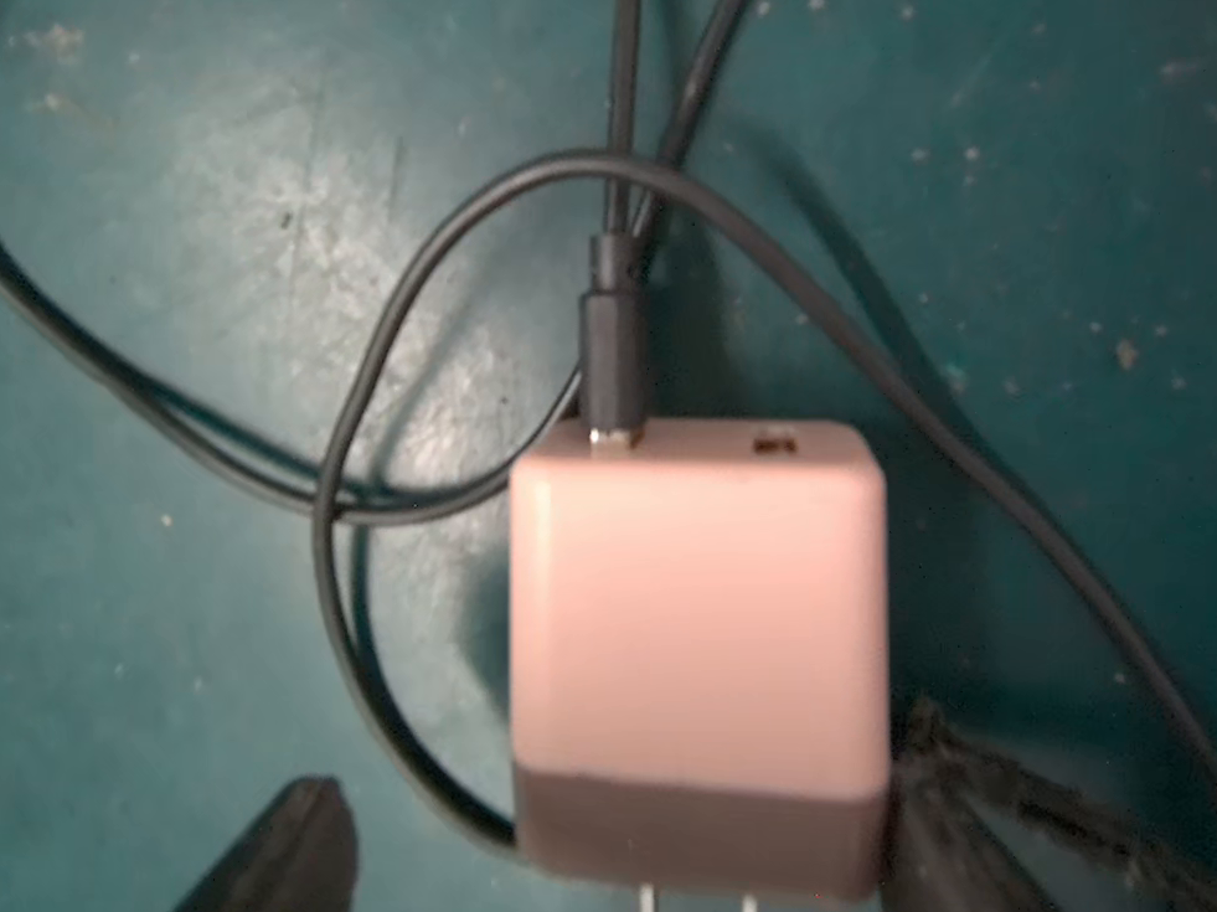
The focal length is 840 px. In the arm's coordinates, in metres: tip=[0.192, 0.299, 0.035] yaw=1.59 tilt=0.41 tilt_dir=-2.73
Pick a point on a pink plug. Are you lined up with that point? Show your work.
Pink plug: at (691, 649)
Spot straight below the gripper: (599, 834)
Gap right in the image ≈ 0.010 m
Gap up in the image ≈ 0.025 m
Image right, in the arm's axes = (cos(yaw), sin(yaw)) = (cos(1.59), sin(1.59)) = (-0.019, 1.000)
Image up, in the arm's axes = (-sin(yaw), cos(yaw)) = (-1.000, -0.019)
Move = gap right · image right + gap up · image up = 0.010 · (-0.019, 1.000) + 0.025 · (-1.000, -0.019) = (-0.025, 0.010) m
New position = tip + move = (0.192, 0.299) + (-0.025, 0.010) = (0.167, 0.309) m
Length of the move = √((-0.025)² + 0.010²) = 0.027 m
Lined up (within 0.02 m)? 0.027 ≥ 0.02, so no
